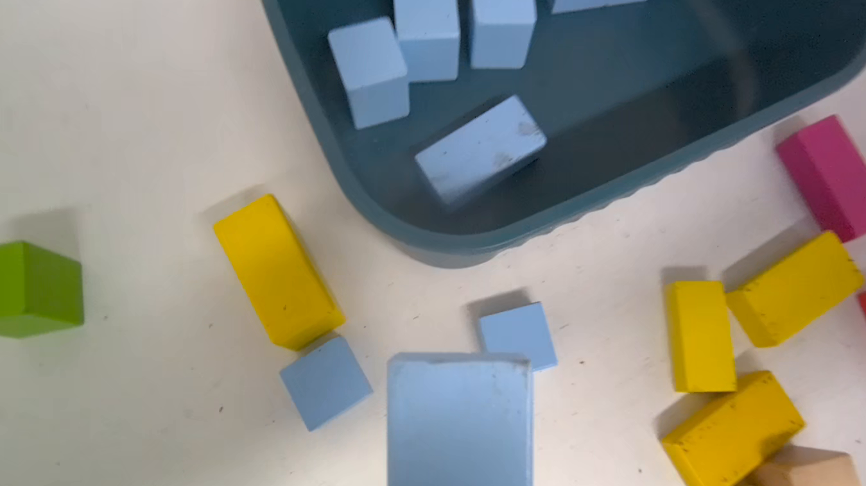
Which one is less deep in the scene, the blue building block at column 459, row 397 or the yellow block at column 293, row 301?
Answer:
The blue building block
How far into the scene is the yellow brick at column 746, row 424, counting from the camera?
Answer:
19.8cm
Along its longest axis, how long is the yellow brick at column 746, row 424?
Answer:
6.1cm
